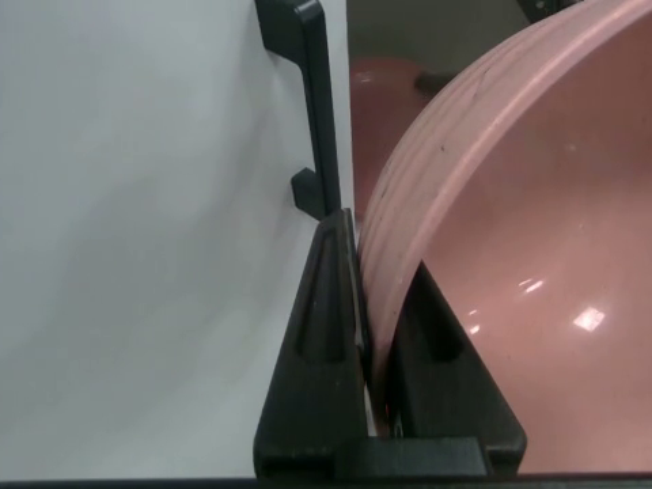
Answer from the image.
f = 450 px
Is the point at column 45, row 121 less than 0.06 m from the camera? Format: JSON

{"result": false}

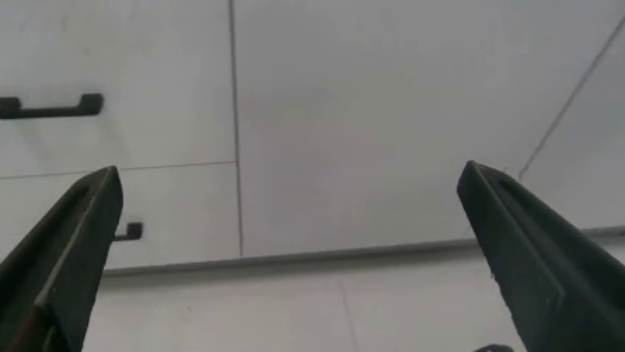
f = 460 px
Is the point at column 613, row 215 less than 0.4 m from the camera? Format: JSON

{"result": false}

